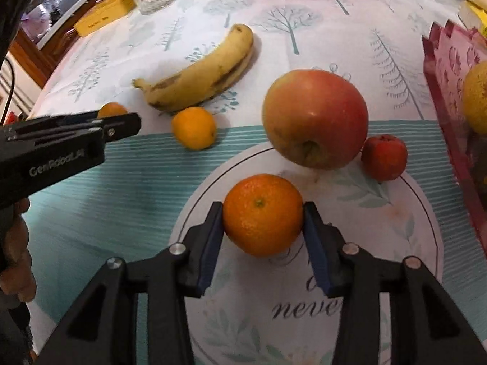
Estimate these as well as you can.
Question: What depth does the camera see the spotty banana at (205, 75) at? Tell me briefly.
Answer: About 17.6 cm from the camera.

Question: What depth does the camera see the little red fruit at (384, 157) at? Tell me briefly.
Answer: About 12.3 cm from the camera.

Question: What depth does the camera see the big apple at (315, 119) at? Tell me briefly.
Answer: About 11.1 cm from the camera.

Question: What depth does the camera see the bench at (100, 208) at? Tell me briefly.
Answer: About 15.8 cm from the camera.

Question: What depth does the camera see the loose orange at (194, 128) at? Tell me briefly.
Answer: About 15.4 cm from the camera.

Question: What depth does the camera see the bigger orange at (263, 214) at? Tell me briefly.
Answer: About 10.1 cm from the camera.

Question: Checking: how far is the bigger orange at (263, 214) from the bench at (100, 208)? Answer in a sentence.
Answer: My estimate is 16.3 cm.

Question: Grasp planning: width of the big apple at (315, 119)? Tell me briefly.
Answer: roughly 6.5 cm

